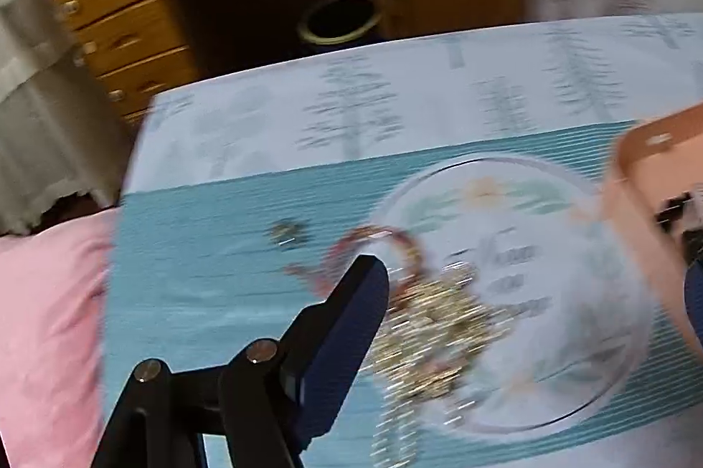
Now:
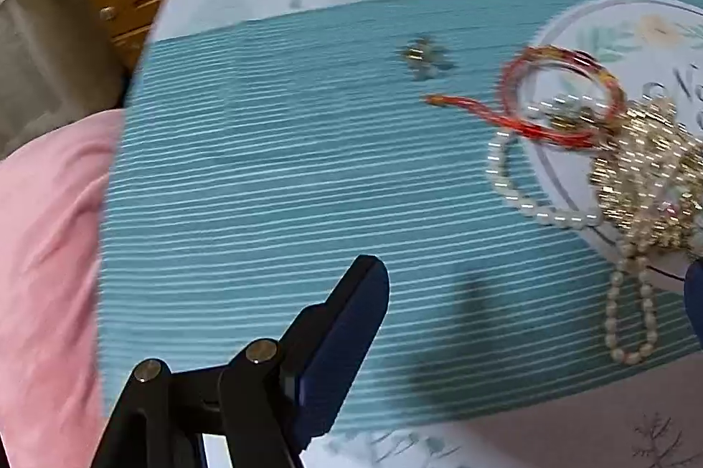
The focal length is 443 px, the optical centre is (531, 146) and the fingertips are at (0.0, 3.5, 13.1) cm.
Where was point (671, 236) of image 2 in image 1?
[432, 389]
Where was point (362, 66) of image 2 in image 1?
[250, 236]
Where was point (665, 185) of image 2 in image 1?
[434, 349]
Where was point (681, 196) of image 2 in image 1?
[451, 357]
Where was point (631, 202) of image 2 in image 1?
[400, 362]
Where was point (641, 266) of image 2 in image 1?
[409, 407]
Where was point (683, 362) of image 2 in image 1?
out of view
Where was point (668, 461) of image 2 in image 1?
out of view
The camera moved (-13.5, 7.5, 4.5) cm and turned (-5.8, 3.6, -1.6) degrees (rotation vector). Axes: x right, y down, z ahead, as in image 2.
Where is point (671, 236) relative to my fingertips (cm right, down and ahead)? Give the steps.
Same point in image 1: (432, 389)
Lens distortion: too large to triangulate
Depth by eye ≈ 18.6 cm
Right of the camera ≈ 6.2 cm
Down from the camera ≈ 4.0 cm
From the fingertips = (right, down, depth) - fingertips = (6.2, 4.0, 18.6) - (0.0, 3.5, 13.1) = (6.2, 0.5, 5.5) cm
Between the fingers? no
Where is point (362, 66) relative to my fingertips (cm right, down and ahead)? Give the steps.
Same point in image 1: (250, 236)
Lens distortion: too large to triangulate
Depth by eye ≈ 21.9 cm
Right of the camera ≈ -8.9 cm
Down from the camera ≈ -4.2 cm
From the fingertips = (right, down, depth) - fingertips = (-8.9, -4.2, 21.9) - (0.0, 3.5, 13.1) = (-8.9, -7.7, 8.8) cm
Between the fingers? no
